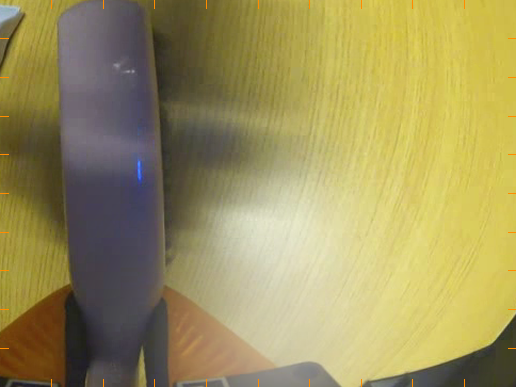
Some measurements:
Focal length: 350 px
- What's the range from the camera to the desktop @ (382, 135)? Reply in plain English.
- From the lens, the desktop @ (382, 135) is about 7.4 inches away.
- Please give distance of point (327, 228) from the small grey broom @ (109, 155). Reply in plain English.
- The small grey broom @ (109, 155) lies at a distance from point (327, 228) of about 5.3 inches.
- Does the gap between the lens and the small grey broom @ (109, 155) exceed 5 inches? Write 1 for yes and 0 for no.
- 0
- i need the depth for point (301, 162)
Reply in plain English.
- From the viewpoint of this photo, point (301, 162) is 7.1 inches away.
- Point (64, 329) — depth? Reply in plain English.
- Judging by eye, point (64, 329) is 3.7 inches from the camera.
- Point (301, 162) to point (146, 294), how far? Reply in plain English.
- The distance from point (301, 162) to point (146, 294) is 4.3 inches.
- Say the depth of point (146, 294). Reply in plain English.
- Point (146, 294) appears at a camera distance of 4.4 inches.
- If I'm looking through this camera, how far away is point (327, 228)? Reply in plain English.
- The estimated depth of point (327, 228) from the camera is 7.7 inches.
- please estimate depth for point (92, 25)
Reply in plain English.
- Measured from the camera, point (92, 25) is 3.7 inches away.
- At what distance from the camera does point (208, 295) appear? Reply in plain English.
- The distance between the lens and point (208, 295) is 7.6 inches.
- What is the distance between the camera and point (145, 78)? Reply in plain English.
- The distance from the camera to point (145, 78) is 4.2 inches.
